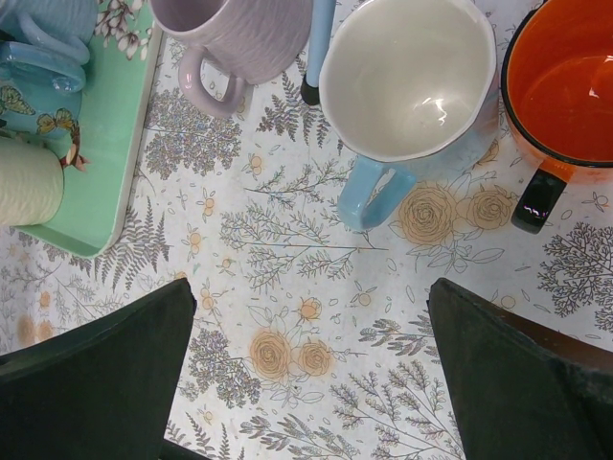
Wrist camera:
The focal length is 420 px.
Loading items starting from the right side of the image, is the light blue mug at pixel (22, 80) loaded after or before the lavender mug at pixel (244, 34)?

after

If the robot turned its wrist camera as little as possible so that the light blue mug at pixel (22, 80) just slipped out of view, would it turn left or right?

right

